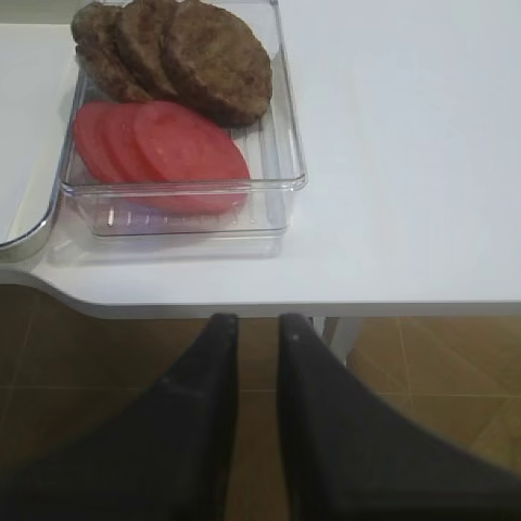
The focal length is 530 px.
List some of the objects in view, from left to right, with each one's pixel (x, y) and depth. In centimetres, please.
- red tomato slice: [87, 136]; 29.6 cm
- brown burger patty: [92, 26]; 33.8 cm
- red tomato slice: [119, 141]; 29.9 cm
- brown burger patty: [139, 29]; 34.7 cm
- red tomato slice: [176, 143]; 32.1 cm
- brown burger patty: [215, 62]; 36.1 cm
- clear plastic container: [271, 149]; 37.1 cm

